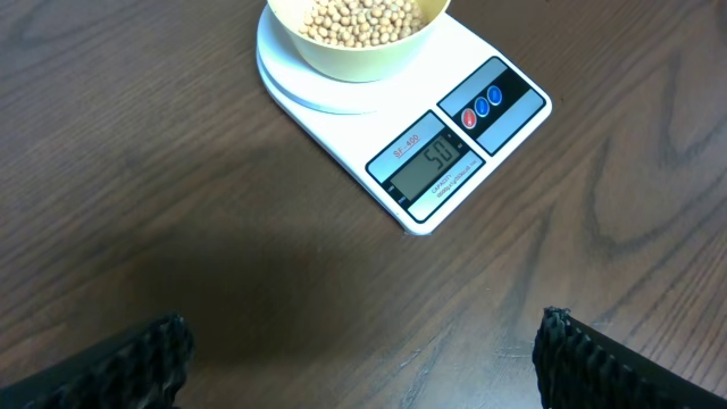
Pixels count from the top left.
1. Planning a pinch grasp on the display at 425,168: how wide is it in cm?
2.0 cm
2. Which is farther from the spot the photo was taken from, the glossy white plastic scale or the pale yellow round bowl?
[A] the pale yellow round bowl [B] the glossy white plastic scale
[B] the glossy white plastic scale
3. Need depth of the display at 425,168 from the camera.
[A] 25.1 cm [B] 13.9 cm
[A] 25.1 cm
